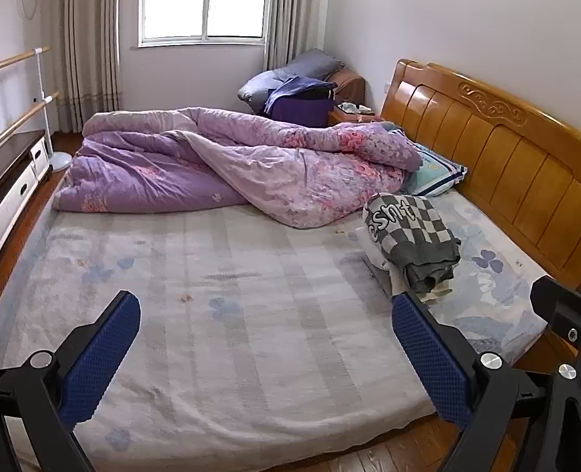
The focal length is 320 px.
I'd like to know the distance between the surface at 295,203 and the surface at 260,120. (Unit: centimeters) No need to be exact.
61 centimeters
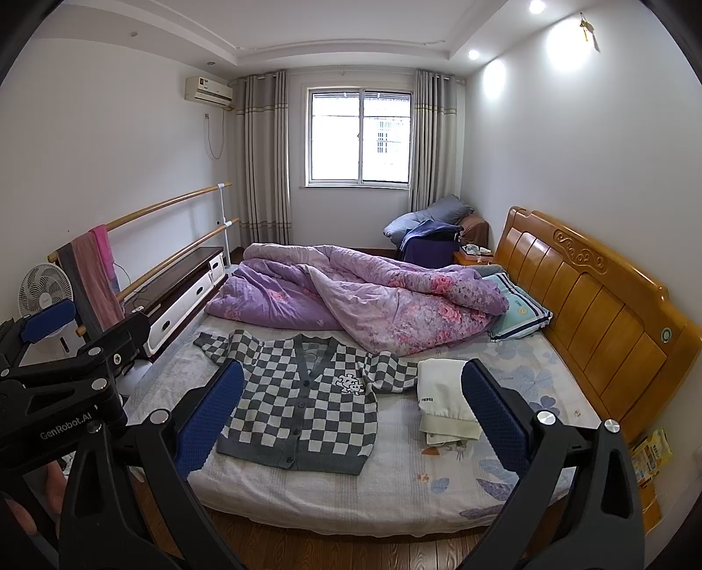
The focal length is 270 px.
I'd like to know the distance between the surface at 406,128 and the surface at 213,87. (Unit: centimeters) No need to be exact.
250 centimeters
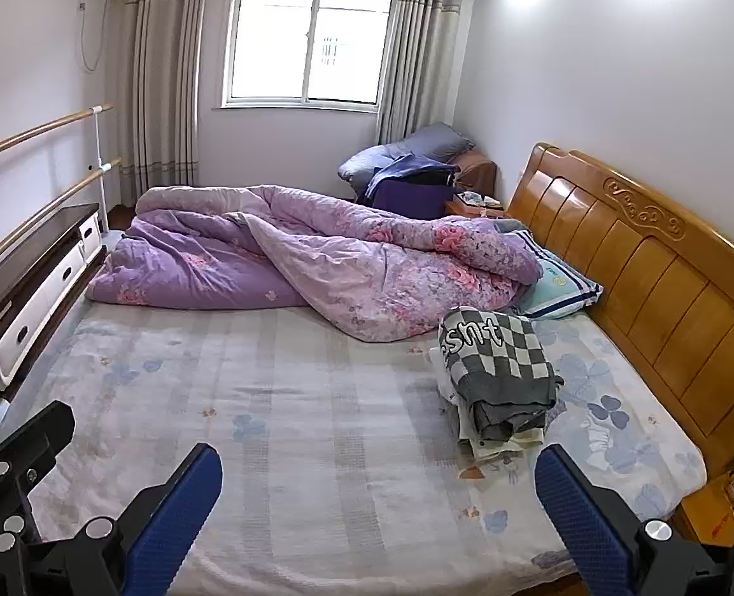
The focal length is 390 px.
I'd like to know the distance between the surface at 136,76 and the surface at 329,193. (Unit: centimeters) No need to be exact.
211 centimeters
